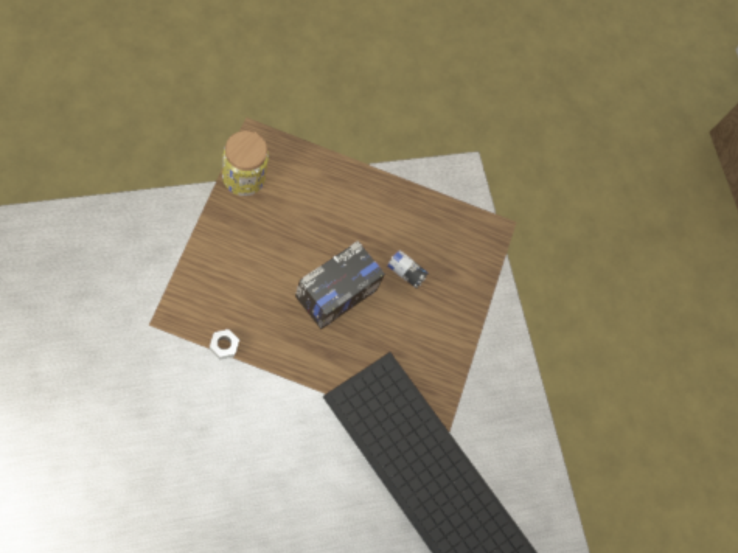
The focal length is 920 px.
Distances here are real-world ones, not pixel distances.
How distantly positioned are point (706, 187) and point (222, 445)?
1.67 meters

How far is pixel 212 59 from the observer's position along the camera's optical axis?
2402 millimetres

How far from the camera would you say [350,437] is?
139.5cm

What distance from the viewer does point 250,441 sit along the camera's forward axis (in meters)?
1.37

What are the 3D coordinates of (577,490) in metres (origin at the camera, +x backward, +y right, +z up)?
(-2.137, 0.480, -0.494)

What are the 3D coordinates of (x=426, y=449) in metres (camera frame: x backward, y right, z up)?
(-1.392, 0.087, -0.262)

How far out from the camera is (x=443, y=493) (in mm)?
1375

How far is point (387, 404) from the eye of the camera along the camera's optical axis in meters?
1.41

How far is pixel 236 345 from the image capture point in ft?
4.60

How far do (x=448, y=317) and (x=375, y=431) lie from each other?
231 millimetres

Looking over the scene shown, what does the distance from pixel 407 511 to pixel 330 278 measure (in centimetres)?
36.7

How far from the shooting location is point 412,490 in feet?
4.49

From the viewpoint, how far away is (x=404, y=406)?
141.5cm

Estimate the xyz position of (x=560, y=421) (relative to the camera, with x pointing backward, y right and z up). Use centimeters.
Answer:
(-219.2, 45.1, -34.4)

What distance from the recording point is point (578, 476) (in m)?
2.15
